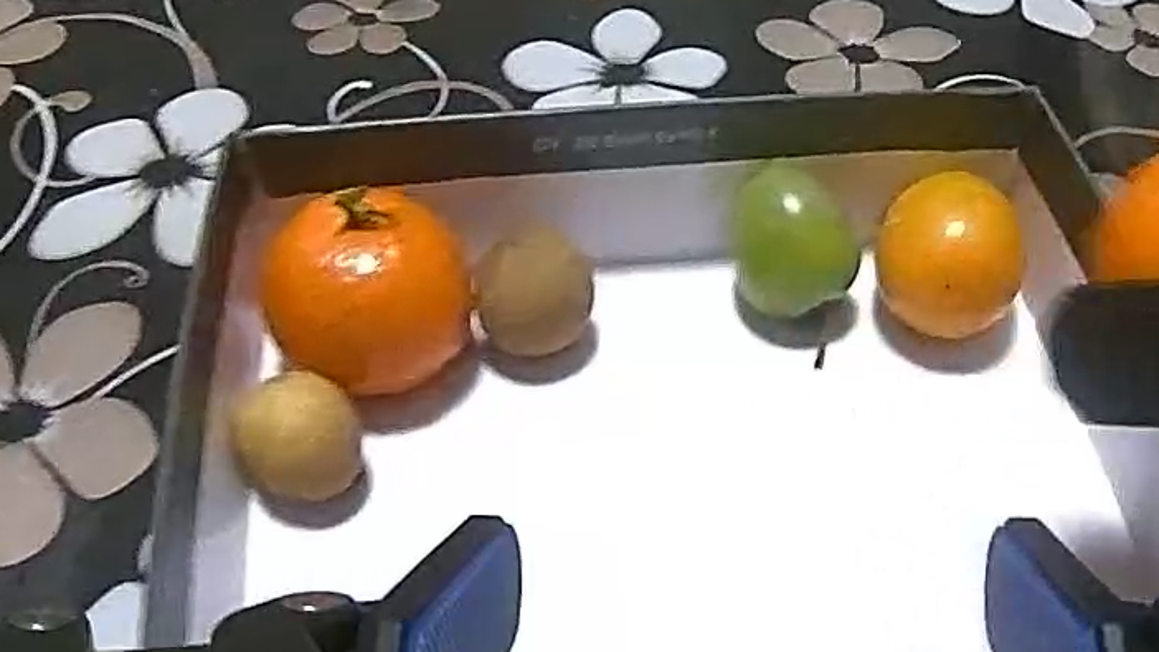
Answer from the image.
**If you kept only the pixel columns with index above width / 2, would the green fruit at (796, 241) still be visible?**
Yes

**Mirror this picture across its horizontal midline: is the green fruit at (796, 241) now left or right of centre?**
Right

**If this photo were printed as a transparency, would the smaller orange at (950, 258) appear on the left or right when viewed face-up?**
Right

